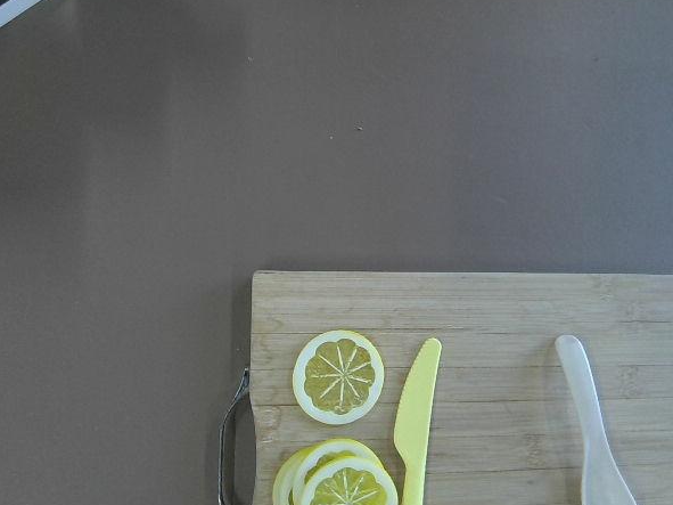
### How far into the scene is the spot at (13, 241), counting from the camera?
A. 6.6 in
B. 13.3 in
B.

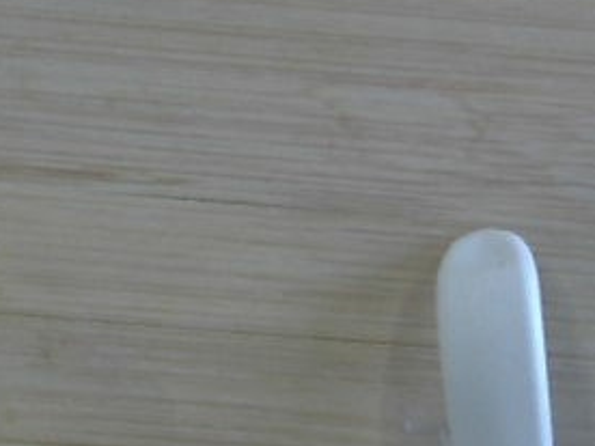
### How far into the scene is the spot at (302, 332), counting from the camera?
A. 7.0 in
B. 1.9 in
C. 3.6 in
A.

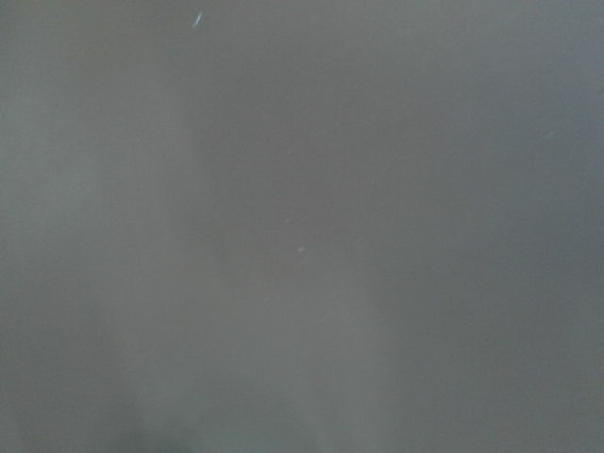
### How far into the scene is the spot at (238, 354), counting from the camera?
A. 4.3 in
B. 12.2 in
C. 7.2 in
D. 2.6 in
B.

